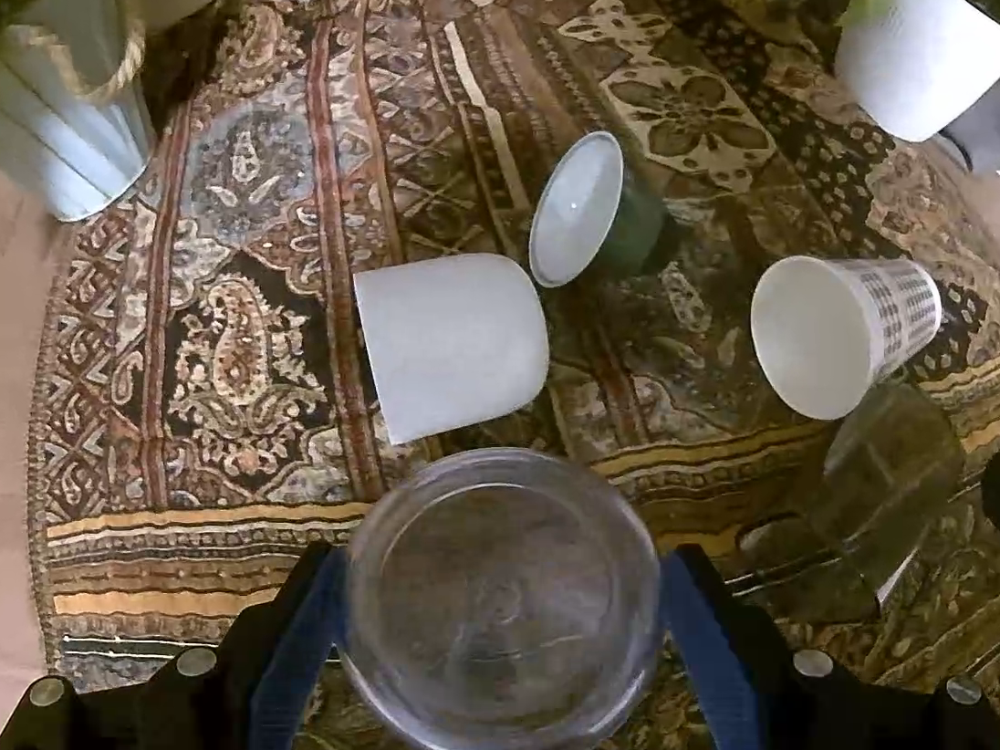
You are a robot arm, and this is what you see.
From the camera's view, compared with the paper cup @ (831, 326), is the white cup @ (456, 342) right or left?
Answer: left
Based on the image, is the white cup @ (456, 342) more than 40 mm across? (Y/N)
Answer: Y
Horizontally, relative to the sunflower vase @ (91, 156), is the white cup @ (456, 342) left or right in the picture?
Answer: right
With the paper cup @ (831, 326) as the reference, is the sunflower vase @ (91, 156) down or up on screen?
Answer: up
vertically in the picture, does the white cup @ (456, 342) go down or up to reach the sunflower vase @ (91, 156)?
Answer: up
